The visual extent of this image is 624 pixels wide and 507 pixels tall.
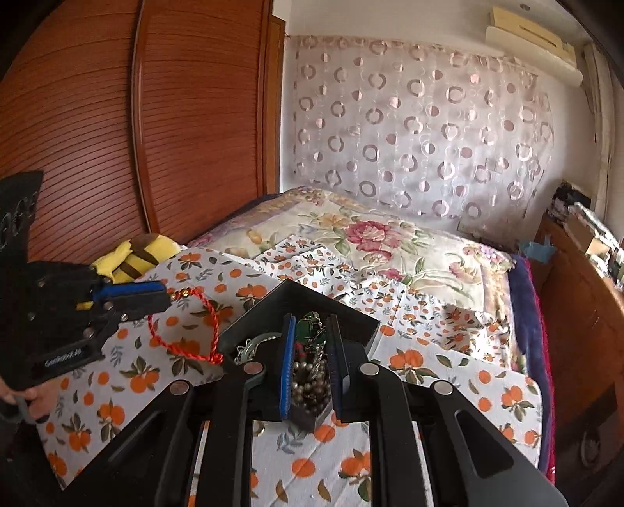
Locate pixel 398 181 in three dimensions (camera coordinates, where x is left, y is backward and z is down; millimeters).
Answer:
(-731, -1831, -680)

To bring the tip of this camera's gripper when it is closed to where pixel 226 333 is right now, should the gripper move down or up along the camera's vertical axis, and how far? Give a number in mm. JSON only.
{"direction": "down", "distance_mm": 35}

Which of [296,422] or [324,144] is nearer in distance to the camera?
[296,422]

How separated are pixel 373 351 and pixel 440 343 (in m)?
0.409

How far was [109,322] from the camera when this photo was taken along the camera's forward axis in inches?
4.06

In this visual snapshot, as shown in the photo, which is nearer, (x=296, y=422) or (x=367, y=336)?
(x=296, y=422)

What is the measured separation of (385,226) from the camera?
1.177m

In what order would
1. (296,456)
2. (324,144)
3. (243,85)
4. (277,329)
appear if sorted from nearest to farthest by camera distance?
(296,456) → (277,329) → (243,85) → (324,144)

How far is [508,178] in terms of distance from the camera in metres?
1.312

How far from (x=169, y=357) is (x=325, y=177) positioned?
211.4 centimetres

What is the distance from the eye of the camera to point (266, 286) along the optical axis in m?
0.370

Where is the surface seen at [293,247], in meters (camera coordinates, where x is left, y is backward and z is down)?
(0.072, -0.963, -0.063)

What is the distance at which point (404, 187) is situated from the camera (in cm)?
183.5

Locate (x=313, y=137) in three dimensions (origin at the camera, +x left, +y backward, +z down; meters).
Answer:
(-0.025, -1.978, -1.143)

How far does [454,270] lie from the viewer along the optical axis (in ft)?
2.912

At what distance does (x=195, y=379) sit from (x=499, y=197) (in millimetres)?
2125

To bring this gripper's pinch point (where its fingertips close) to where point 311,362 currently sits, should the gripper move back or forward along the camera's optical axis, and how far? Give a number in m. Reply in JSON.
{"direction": "forward", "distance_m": 0.101}

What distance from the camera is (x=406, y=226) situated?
1190 millimetres

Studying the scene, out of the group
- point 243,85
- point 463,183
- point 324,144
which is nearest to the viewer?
point 243,85

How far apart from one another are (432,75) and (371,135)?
2.503 ft

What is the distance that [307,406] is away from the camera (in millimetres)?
191

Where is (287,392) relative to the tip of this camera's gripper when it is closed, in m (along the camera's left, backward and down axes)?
(0.009, 0.056, 0.008)

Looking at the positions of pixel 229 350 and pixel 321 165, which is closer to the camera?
pixel 229 350

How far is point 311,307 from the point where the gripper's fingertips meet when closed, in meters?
0.157

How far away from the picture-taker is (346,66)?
1.492 meters

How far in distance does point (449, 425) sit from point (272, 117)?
2.324 metres

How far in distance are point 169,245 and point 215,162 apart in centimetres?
57.9
